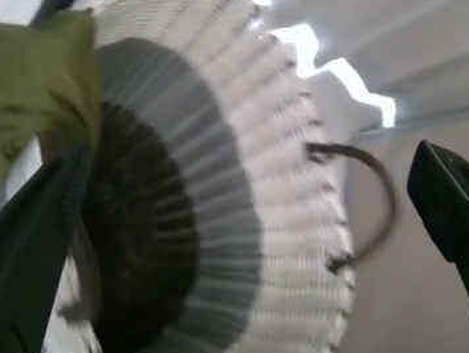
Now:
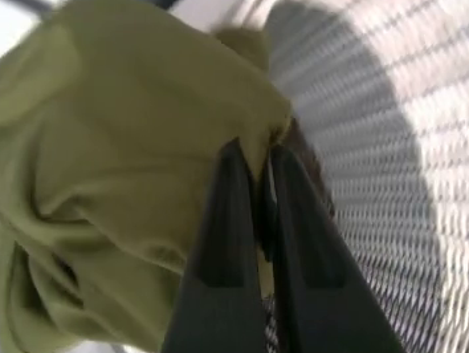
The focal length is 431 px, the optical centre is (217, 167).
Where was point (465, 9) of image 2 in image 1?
[246, 46]
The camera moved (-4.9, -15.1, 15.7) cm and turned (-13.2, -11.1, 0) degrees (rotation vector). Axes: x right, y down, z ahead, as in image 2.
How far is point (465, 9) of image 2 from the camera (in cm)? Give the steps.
Same point in image 1: (246, 46)
Lens distortion: too large to triangulate
Estimated depth ≈ 31.2 cm
